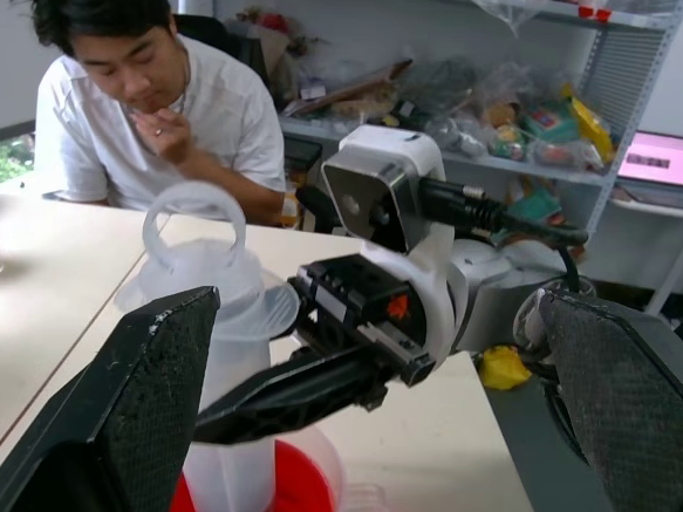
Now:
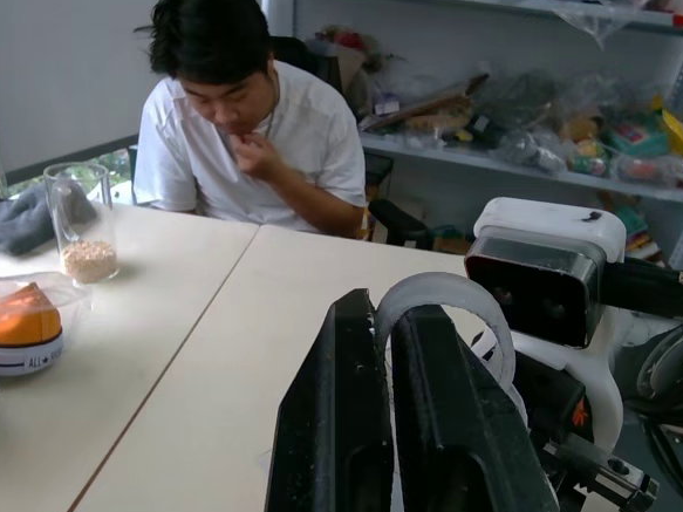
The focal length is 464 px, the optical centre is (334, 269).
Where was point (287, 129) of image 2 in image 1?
[201, 113]
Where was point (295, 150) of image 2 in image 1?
[211, 135]
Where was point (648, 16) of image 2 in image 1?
[556, 7]
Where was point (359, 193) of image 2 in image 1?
[275, 177]
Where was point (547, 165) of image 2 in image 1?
[469, 150]
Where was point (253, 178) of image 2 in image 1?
[164, 163]
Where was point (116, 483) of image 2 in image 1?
out of view
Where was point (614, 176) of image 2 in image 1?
[531, 160]
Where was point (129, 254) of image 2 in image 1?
[16, 250]
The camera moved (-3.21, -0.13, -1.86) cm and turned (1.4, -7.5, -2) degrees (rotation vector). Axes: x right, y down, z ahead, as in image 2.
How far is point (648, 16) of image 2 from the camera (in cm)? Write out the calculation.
Same point in image 1: (556, 7)
Lens distortion: small
Corrected for the turn = (556, 7) rotated by (-1.4, 7.5, 2) degrees = (642, 12)
Shift in x = 642 - 648 = -6 px, too small to triangulate
Depth by eye: about 119.9 cm
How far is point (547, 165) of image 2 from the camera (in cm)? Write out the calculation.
Same point in image 1: (469, 150)
Lens distortion: small
Corrected for the turn = (469, 150) rotated by (-1.4, 7.5, 2) degrees = (541, 163)
Shift in x = 541 - 547 = -6 px, too small to triangulate
Depth by eye: about 147.5 cm
